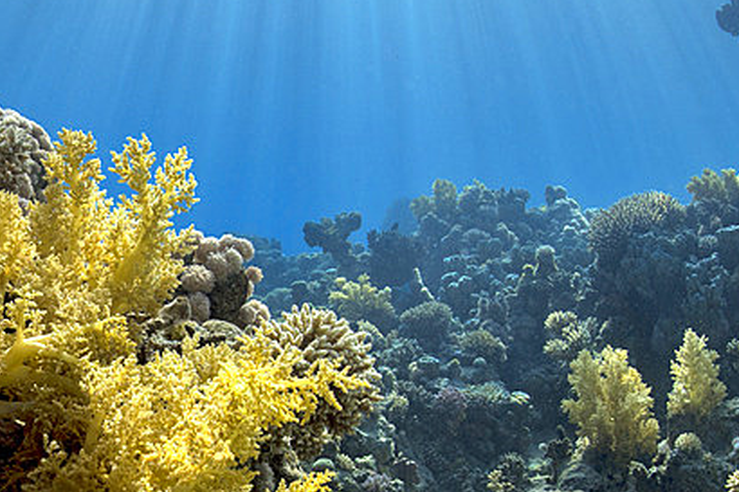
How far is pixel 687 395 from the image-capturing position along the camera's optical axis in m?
12.4

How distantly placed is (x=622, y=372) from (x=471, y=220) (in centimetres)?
1793

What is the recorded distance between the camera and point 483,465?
1419cm

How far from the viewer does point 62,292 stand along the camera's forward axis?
3551mm

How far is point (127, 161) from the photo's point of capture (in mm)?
3868

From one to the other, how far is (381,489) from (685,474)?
12.2 feet

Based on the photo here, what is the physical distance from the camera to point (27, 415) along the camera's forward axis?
347 cm

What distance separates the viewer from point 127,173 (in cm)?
383

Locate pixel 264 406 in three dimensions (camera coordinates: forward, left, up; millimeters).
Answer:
(3276, 408, -620)

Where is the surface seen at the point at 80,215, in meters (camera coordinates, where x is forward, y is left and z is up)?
(3.91, 1.35, 0.14)

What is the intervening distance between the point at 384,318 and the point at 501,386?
5391 millimetres

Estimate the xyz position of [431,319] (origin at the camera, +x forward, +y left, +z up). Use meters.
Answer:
(20.21, -1.33, -1.74)

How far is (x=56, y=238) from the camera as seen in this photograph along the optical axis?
3.94 m

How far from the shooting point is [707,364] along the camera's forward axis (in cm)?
1241

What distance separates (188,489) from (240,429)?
0.31 meters

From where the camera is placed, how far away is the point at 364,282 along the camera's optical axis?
22.5 m
